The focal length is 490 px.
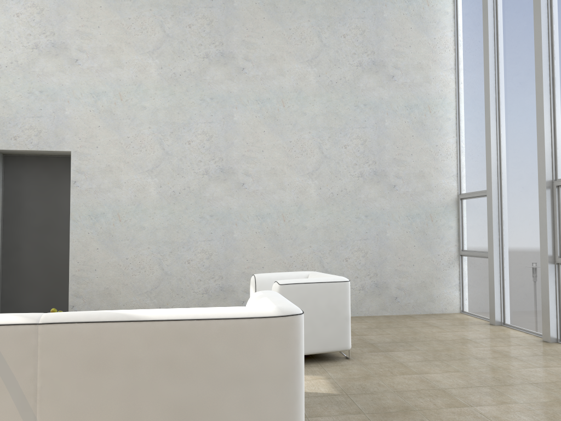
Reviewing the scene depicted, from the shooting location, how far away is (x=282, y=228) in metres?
6.28

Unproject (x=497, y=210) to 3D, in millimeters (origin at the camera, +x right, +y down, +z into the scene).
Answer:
(2589, -3, 5791)

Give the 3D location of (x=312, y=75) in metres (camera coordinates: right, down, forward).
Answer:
(0.43, -1.79, 6.45)

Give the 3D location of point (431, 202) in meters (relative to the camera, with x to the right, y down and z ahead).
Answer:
(2.07, -0.12, 6.64)

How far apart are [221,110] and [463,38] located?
3460mm

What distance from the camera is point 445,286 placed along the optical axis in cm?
661

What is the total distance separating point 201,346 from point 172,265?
3.75m

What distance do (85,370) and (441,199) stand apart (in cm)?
544

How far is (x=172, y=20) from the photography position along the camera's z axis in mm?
6175

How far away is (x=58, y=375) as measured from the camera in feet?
7.53

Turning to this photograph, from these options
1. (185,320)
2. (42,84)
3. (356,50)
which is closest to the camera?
(185,320)

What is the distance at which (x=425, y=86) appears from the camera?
670cm

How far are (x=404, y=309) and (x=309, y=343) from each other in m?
2.84

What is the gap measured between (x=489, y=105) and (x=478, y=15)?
1.35 metres

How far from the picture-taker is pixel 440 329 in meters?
5.49

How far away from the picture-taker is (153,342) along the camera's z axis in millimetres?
2370

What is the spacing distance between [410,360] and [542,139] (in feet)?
8.72

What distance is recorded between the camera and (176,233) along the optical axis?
6.06 m

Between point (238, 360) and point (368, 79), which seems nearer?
point (238, 360)

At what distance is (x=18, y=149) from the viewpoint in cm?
581

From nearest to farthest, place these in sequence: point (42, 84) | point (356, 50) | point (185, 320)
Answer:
point (185, 320) < point (42, 84) < point (356, 50)

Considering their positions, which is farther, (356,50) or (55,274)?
(356,50)

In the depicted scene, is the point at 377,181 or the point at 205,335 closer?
the point at 205,335
